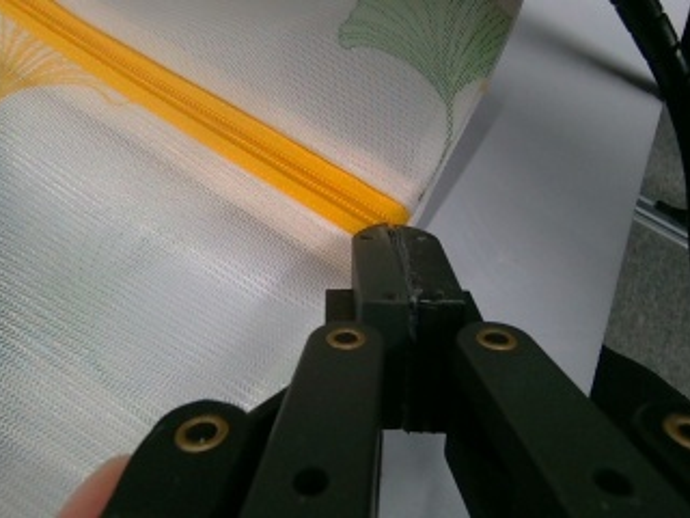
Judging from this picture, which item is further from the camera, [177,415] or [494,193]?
[494,193]

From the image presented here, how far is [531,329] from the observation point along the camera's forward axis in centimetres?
11.8

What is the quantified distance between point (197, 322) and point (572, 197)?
113mm

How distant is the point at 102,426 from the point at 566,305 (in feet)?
0.37

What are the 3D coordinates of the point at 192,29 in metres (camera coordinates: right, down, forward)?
(-0.045, -0.068, 0.137)

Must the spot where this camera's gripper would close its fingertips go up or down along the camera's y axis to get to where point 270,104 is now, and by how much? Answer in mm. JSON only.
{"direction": "up", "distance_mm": 51}

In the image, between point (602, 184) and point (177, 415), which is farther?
point (602, 184)

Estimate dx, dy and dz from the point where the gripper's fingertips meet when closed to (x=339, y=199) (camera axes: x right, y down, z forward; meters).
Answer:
(-0.011, -0.022, 0.004)

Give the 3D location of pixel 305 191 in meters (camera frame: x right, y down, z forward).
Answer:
(-0.010, -0.017, 0.120)

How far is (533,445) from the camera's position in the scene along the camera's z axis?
0.05 metres

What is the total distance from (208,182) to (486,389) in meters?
0.08

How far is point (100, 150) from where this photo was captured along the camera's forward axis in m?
0.11

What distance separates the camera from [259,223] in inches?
4.44

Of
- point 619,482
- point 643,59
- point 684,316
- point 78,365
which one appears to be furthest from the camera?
point 684,316

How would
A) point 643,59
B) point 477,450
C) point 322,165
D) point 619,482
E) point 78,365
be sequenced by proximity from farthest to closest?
point 643,59 → point 322,165 → point 78,365 → point 477,450 → point 619,482

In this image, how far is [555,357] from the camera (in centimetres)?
11.6

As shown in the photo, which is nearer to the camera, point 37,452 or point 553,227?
point 37,452

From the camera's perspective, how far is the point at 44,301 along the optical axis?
94 millimetres

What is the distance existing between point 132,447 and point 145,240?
0.143 ft

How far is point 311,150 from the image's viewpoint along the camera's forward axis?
126 mm

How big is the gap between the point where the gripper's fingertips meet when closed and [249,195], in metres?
0.04

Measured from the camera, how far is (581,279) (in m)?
0.13

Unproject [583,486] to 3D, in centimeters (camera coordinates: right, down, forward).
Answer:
(2.4, 2.3, 4.6)

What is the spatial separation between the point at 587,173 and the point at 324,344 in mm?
116

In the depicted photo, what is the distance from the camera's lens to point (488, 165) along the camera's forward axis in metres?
0.14

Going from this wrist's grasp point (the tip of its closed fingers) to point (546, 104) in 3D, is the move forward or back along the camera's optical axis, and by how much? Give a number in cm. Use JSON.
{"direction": "forward", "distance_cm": 4.3}

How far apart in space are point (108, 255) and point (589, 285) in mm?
122
